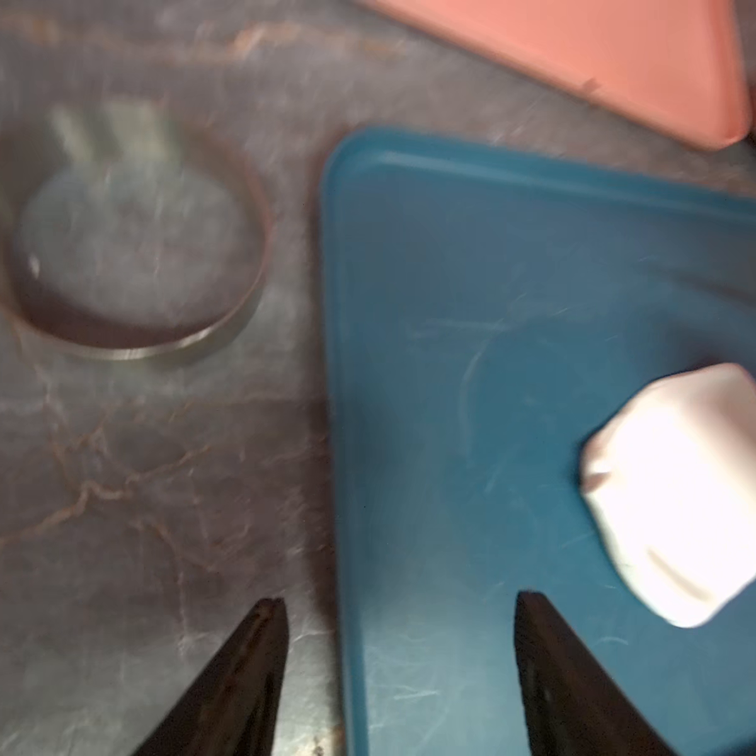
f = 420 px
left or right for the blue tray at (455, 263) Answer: Right
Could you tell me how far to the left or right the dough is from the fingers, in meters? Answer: 0.134 metres right
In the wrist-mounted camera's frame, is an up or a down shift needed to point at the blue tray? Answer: Up
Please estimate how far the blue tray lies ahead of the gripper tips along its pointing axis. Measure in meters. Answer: 0.131 metres
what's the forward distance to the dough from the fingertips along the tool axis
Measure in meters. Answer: 0.093 metres
